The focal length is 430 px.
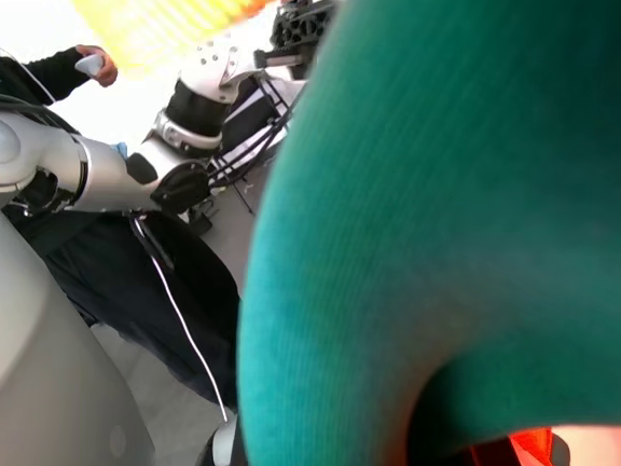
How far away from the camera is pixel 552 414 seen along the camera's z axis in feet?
0.21

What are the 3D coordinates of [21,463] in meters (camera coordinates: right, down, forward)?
(-0.132, 0.105, 0.191)

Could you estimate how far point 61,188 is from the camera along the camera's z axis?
0.36 metres

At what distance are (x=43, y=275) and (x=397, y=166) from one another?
0.26 meters

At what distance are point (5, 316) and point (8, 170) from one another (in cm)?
15.4

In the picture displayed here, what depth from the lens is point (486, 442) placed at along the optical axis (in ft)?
0.21

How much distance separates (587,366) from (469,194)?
0.105 ft

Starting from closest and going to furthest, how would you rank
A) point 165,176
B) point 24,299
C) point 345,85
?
point 345,85 → point 24,299 → point 165,176

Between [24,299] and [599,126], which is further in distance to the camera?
[24,299]

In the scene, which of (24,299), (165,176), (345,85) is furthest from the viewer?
(165,176)

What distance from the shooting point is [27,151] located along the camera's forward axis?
0.33m

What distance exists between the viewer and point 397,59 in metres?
0.04

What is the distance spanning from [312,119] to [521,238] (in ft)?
0.10

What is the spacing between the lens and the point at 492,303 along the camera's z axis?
0.06 m

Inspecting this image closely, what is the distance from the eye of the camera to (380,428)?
0.190 ft

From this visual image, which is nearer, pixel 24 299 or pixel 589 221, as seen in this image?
pixel 589 221

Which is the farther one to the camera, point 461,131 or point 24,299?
point 24,299

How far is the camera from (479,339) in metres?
0.06

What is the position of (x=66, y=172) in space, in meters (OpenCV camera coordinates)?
(-0.205, -0.051, 0.356)

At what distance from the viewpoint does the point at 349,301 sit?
5.3 cm

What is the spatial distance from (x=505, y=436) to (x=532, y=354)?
0.051 ft

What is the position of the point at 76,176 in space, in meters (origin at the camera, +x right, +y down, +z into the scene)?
(-0.201, -0.049, 0.363)

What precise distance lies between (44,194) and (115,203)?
2.59 inches
